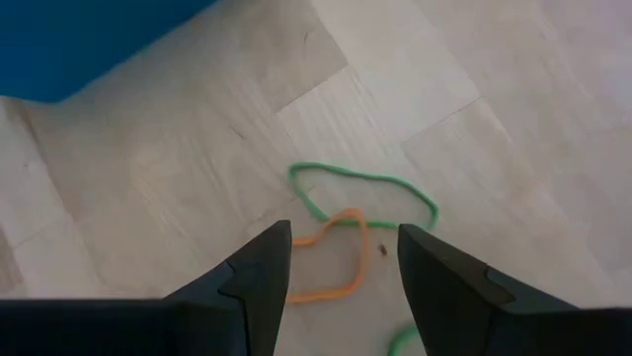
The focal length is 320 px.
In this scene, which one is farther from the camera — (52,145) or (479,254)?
(52,145)

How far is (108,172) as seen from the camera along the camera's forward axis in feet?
0.628

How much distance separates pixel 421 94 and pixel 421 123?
0.049 feet

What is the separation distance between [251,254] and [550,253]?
0.142 m

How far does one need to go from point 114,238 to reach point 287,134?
0.395 feet

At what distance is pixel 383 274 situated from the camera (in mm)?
159

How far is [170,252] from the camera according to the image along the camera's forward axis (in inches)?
7.10

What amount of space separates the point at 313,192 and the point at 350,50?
7.8cm

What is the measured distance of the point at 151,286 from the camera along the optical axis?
0.181m

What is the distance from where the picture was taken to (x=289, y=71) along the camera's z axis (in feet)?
0.579

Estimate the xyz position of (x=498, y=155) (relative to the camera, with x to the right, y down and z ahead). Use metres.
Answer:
(0.087, -0.012, 0.154)

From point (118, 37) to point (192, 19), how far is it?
4.1 cm

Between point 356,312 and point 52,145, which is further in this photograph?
point 52,145

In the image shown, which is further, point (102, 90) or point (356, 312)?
point (102, 90)

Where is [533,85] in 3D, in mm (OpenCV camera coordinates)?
(104, -45, 153)

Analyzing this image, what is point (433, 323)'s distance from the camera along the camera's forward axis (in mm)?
81

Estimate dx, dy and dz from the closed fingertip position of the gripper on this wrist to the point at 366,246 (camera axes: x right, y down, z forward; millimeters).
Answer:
(14, 15, 51)

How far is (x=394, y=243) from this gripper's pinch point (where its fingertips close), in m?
0.058

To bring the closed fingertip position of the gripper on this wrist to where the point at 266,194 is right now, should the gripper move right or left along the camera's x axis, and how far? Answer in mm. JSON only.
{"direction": "left", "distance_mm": 38}

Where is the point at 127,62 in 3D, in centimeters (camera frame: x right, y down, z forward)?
(-11.7, -7.2, 19.5)

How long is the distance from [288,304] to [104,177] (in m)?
0.134

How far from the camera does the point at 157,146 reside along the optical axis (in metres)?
0.187

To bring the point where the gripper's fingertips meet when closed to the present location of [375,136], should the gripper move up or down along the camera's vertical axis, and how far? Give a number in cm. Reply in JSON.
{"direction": "up", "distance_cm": 4.0}

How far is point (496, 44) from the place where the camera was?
158 mm

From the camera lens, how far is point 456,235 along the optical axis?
15.4 centimetres
